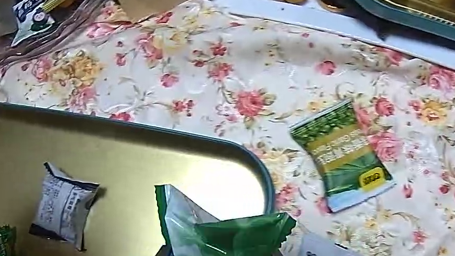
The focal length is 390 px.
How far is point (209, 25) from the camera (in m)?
0.303
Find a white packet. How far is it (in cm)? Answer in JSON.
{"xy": [66, 207], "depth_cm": 27.2}
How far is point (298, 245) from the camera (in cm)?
26.5
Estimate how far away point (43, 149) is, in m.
0.313
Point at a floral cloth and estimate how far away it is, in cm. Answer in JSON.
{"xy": [448, 184], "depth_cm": 25.9}
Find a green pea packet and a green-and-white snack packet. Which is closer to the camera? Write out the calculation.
Green pea packet: pixel (344, 157), depth ≈ 26.4 cm
Green-and-white snack packet: pixel (244, 252), depth ≈ 12.4 cm
Depths: 12.4 < 26.4
Closer: green-and-white snack packet
